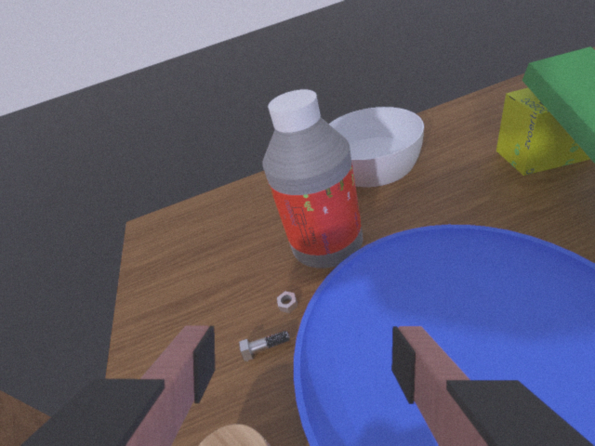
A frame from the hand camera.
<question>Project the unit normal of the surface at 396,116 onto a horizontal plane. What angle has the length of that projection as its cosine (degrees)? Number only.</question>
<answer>5</answer>
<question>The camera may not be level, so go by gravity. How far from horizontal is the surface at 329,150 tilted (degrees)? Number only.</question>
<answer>55</answer>
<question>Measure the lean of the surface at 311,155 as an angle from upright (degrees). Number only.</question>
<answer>35</answer>
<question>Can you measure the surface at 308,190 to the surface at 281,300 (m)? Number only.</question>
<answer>0.084</answer>
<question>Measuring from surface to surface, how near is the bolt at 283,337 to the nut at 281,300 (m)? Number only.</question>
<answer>0.017</answer>
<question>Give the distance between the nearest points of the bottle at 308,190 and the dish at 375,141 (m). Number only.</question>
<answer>0.036</answer>
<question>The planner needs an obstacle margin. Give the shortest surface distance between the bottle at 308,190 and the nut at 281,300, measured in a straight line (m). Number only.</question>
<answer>0.030</answer>
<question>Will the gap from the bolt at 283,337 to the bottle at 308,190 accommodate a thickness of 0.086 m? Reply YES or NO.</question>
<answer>NO</answer>
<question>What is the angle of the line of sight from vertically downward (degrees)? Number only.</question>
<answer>50</answer>
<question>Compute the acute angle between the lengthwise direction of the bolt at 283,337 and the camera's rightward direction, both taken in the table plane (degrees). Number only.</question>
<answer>14</answer>
